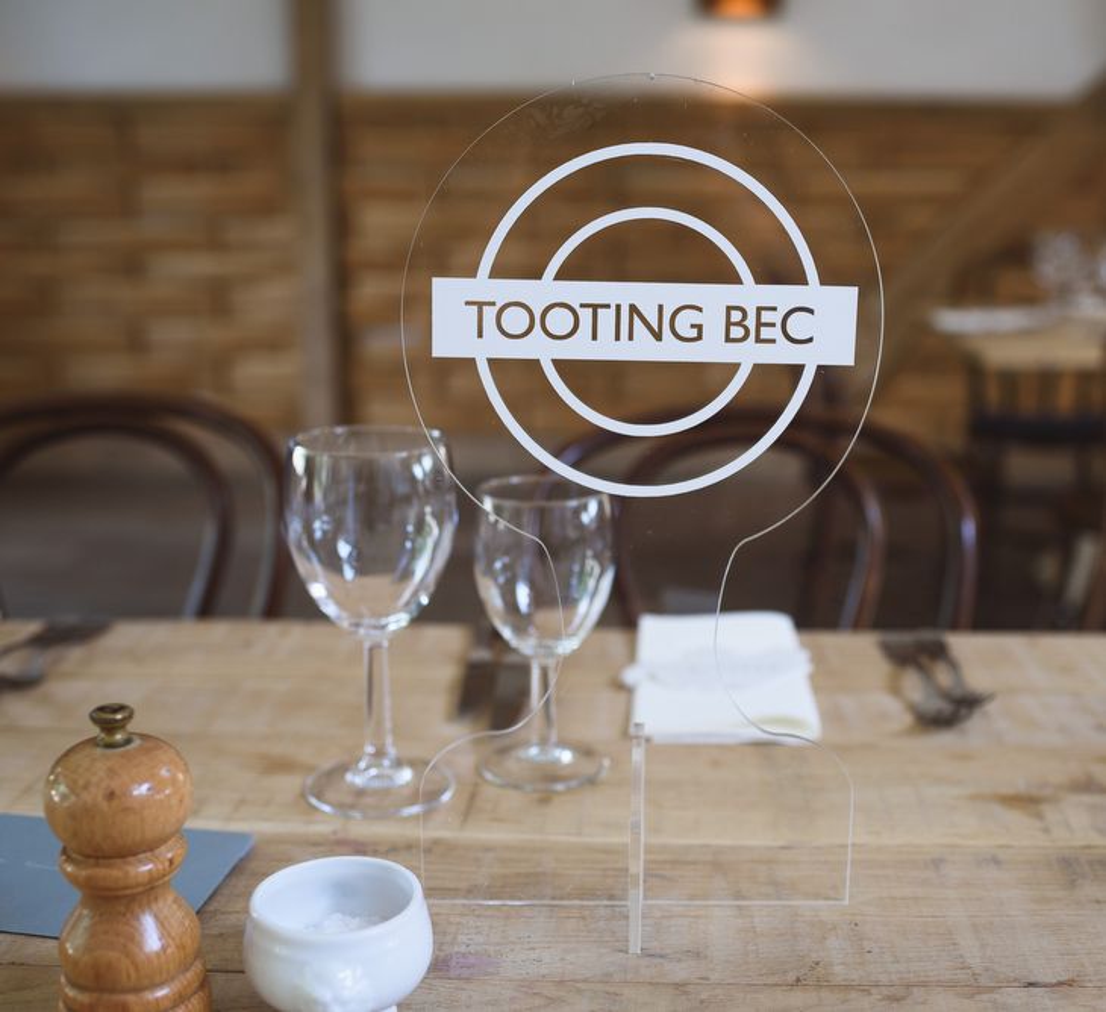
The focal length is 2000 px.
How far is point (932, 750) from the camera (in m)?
0.921
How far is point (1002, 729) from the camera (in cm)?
94.9
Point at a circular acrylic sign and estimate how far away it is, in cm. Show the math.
Location: (629, 306)
Opposite edges: (406, 284), (874, 265)
Apparent size = √((874 − 406)² + (284 − 265)²) = 468 px
Actual size ≈ 18.0 cm
Depth = focal length × actual size / apparent size = 2000 × 18.0 / 468 = 76.9 cm
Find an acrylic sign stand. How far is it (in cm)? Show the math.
Location: (602, 359)
Opposite edges: (644, 74), (656, 947)
Apparent size = √((656 − 644)² + (947 − 74)²) = 873 px
Actual size ≈ 34.6 cm
Depth = focal length × actual size / apparent size = 2000 × 34.6 / 873 = 79.3 cm
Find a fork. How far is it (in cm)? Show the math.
Location: (934, 679)
Opposite edges: (893, 634), (965, 718)
Apparent size = √((965 − 893)² + (718 − 634)²) = 111 px
Actual size ≈ 5.6 cm
Depth = focal length × actual size / apparent size = 2000 × 5.6 / 111 = 100.9 cm
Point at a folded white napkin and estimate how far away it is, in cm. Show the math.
Location: (721, 682)
Opposite edges: (623, 673), (809, 685)
Apparent size = √((809 − 623)² + (685 − 673)²) = 186 px
Actual size ≈ 9.2 cm
Depth = focal length × actual size / apparent size = 2000 × 9.2 / 186 = 98.9 cm
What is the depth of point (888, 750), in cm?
92.1
